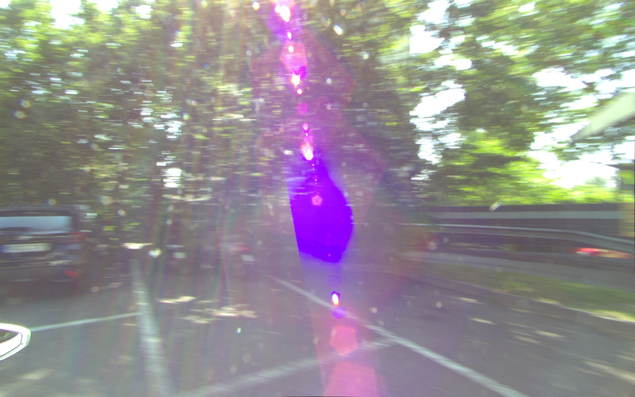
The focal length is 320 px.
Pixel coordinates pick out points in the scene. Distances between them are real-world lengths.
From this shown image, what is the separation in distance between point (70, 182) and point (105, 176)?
90 cm

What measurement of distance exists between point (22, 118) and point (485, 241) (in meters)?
13.6

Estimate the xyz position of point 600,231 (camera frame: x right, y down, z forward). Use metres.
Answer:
(7.71, 0.71, 8.85)

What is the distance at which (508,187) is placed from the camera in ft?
45.6

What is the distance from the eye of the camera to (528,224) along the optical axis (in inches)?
395

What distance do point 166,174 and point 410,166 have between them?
7.16 m

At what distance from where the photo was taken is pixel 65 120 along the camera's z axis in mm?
8291

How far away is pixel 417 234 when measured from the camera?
737cm

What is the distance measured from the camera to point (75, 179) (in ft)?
30.2

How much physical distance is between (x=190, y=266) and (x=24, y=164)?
20.2 feet

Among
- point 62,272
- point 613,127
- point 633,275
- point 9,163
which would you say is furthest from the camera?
point 9,163

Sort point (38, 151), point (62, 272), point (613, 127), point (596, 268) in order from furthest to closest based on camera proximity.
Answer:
point (38, 151), point (596, 268), point (613, 127), point (62, 272)

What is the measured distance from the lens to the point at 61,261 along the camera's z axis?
5.14 meters

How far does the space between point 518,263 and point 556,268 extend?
0.83 m

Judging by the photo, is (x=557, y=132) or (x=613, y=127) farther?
(x=557, y=132)

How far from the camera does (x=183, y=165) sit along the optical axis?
849 centimetres

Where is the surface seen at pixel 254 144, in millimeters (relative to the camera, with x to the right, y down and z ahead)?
(-1483, -1368, 7637)

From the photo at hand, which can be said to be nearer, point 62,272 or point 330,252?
point 62,272

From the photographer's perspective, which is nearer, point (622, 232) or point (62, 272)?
point (62, 272)

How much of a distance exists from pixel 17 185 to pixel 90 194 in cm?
324

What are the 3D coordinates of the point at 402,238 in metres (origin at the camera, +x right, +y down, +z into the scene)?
(1.93, 0.74, 7.41)

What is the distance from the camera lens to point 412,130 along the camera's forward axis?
5958 millimetres

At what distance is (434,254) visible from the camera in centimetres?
1026
